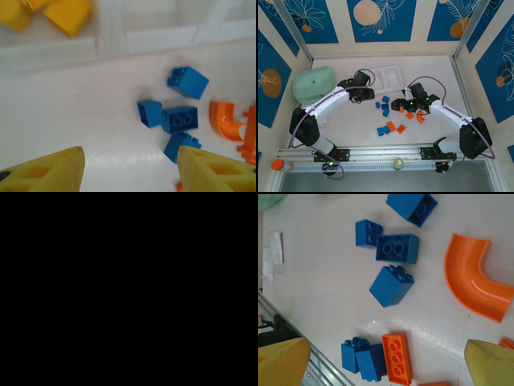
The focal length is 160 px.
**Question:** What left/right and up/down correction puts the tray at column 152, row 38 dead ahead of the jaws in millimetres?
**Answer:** 25 millimetres right and 54 millimetres up

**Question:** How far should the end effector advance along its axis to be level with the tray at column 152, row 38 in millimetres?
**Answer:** ~119 millimetres

